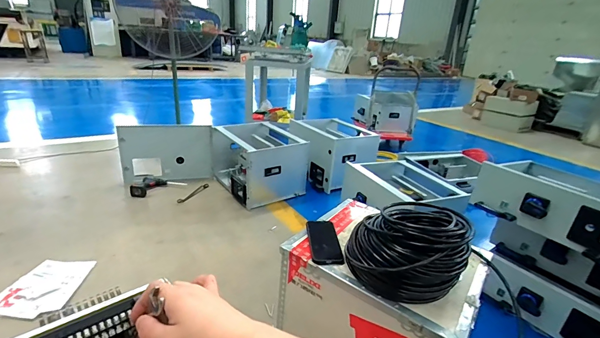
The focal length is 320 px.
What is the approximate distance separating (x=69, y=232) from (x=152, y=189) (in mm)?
548

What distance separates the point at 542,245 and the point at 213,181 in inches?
72.55

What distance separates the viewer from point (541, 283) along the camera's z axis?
1.199 metres

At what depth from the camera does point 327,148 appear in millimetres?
2079

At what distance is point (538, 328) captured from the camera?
1209mm

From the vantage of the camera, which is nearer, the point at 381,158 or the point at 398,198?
the point at 398,198

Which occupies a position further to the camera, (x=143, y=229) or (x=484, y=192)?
(x=143, y=229)

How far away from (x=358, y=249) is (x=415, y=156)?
1940 millimetres

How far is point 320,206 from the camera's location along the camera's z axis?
1991 millimetres

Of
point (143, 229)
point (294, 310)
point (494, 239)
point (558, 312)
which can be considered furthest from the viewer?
point (143, 229)

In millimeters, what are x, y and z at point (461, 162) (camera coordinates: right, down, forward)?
(1232, -50, 2462)

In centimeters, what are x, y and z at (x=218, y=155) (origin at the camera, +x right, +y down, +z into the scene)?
(-56.1, -9.5, 223.3)

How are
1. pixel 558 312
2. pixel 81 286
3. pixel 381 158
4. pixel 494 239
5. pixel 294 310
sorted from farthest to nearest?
pixel 381 158 > pixel 494 239 > pixel 81 286 > pixel 558 312 > pixel 294 310

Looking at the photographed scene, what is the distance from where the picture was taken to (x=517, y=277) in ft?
4.084

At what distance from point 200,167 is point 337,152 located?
95.4cm

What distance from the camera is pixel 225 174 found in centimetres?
217.1

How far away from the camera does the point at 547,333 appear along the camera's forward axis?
3.913 feet

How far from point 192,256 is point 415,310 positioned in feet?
3.365

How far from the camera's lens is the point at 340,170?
2.079m

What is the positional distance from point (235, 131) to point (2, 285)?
1349 millimetres

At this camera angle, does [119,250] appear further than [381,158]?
No

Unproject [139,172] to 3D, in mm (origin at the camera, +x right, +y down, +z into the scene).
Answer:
(-1066, 24, 2149)

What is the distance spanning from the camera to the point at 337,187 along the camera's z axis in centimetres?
212.6
